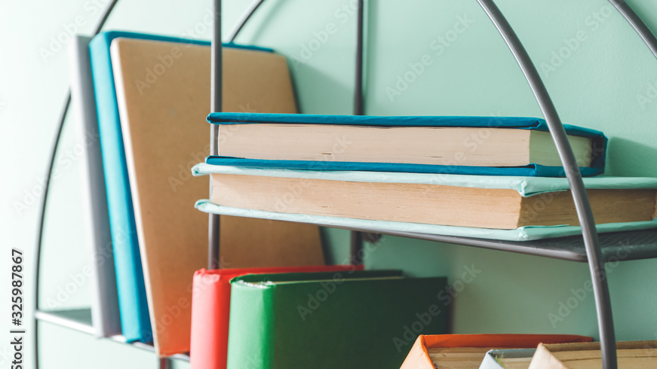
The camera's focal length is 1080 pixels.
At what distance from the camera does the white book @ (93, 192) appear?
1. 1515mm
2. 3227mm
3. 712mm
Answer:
3
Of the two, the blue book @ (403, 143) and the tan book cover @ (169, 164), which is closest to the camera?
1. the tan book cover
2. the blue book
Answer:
2
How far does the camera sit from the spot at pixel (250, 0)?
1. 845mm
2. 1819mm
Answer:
1
